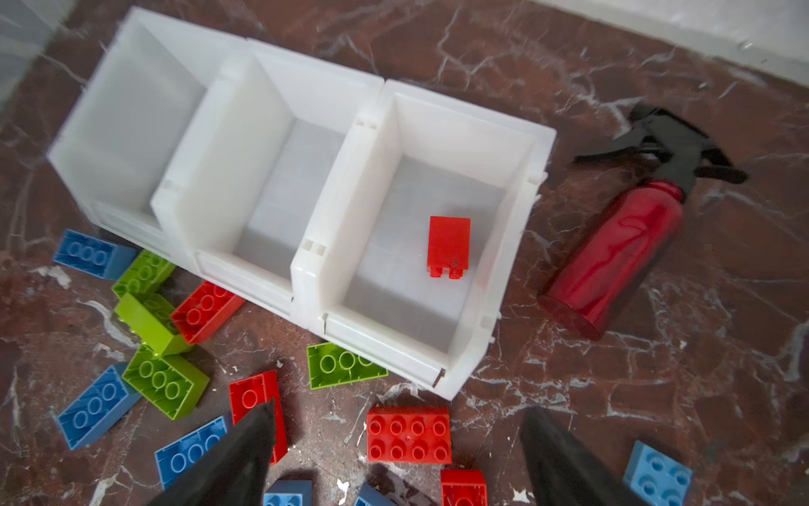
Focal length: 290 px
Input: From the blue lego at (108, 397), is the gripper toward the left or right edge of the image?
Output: Right.
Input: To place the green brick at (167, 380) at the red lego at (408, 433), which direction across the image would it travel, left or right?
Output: Right.
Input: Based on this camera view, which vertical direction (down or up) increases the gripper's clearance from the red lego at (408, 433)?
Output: Up.
